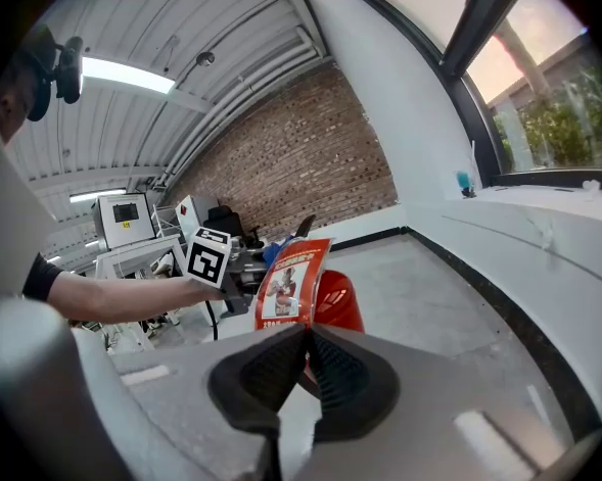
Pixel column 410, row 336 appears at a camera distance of 0.42 metres.
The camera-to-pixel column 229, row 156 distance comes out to 2.32 metres.
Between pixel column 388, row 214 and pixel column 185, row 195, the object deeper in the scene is pixel column 185, row 195.
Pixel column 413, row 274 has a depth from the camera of 0.78 metres.
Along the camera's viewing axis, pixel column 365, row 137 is 1.57 metres out.
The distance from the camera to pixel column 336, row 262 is 1.52 metres.
